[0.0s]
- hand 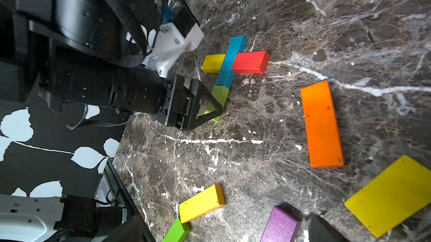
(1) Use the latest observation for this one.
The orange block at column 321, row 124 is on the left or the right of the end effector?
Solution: Right
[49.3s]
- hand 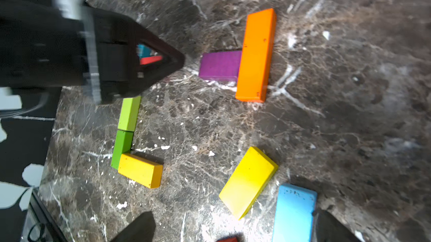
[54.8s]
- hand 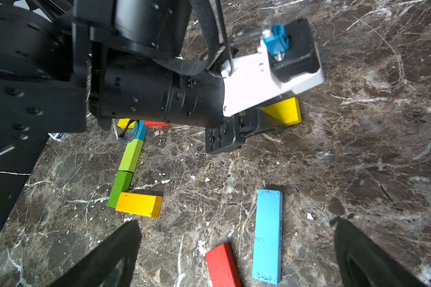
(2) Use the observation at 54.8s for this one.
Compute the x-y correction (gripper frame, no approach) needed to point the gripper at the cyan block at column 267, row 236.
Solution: Right 3.8 cm, down 11.8 cm
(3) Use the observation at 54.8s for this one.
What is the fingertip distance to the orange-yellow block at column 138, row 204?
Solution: 28.4 cm
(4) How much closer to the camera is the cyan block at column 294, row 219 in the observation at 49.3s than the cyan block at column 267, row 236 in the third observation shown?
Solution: 7.9 cm
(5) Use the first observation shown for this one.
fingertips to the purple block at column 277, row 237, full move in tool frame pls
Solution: Right 6.0 cm, down 8.8 cm, forward 4.9 cm
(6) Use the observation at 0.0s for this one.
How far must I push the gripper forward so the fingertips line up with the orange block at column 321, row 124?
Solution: 9.9 cm
